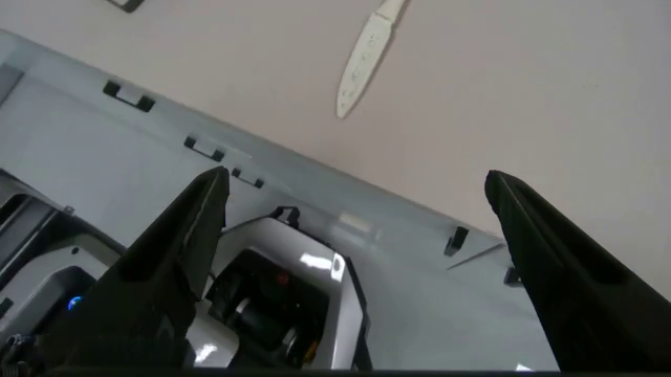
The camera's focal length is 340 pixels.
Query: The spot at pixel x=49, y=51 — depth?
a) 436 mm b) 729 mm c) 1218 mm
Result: a
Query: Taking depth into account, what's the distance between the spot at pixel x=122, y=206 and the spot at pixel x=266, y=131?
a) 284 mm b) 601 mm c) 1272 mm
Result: c
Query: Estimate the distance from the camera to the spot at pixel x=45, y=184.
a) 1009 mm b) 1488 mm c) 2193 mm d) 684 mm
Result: b
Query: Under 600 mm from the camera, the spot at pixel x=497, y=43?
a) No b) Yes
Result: b
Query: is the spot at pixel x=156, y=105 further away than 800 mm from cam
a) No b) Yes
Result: a
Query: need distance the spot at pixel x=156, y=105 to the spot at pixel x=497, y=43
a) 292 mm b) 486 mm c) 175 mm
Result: b
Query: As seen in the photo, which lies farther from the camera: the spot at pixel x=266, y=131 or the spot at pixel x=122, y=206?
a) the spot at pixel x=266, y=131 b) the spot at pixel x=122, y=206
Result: b
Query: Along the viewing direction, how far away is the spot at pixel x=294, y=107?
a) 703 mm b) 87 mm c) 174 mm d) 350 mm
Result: d
